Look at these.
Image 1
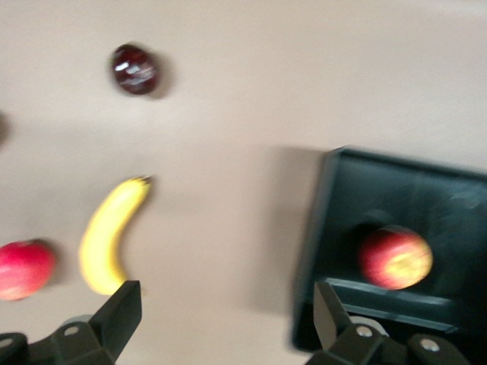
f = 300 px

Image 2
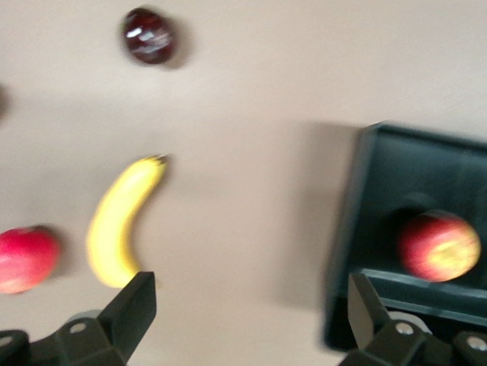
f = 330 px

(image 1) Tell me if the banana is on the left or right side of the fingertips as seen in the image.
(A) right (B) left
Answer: B
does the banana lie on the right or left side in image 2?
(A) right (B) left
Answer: B
